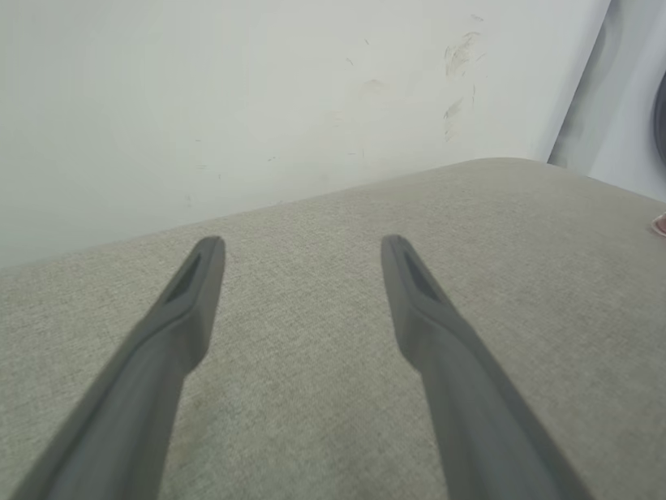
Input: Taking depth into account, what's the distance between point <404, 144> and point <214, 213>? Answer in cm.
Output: roughly 32.8 cm
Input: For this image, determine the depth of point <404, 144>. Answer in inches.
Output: Maybe 25.0 in.
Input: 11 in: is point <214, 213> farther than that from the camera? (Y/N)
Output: Y
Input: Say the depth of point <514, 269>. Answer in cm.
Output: Close to 26.9 cm.
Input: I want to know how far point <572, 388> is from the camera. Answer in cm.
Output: Somewhere near 18.7 cm.
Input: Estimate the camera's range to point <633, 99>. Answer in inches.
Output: It's 33.8 in away.
